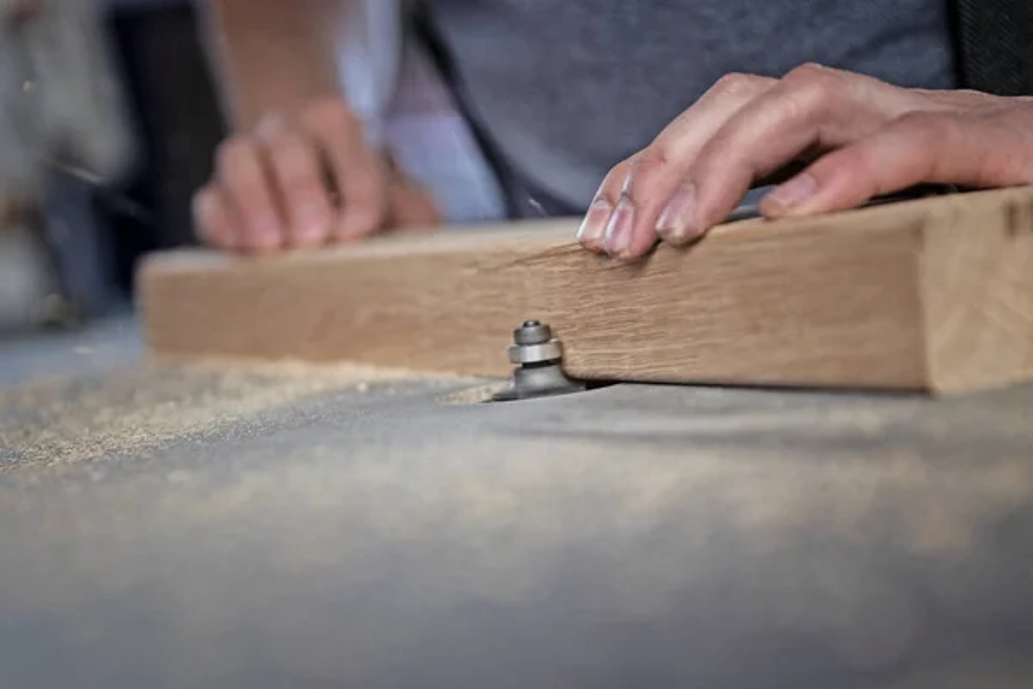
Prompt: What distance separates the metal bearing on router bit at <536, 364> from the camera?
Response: 0.614 metres

